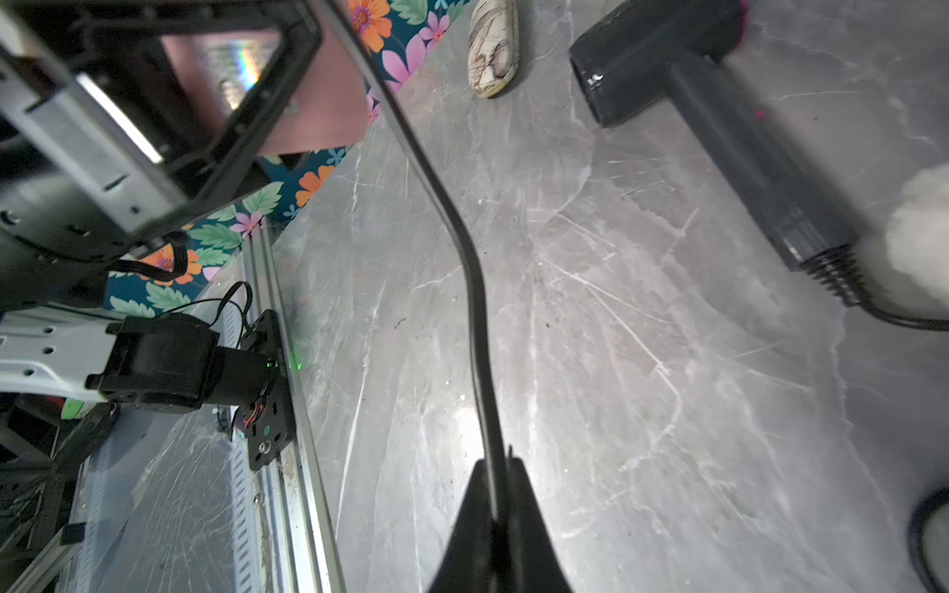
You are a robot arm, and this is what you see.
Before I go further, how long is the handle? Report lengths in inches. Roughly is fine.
6 in

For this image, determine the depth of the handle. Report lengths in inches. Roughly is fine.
8 in

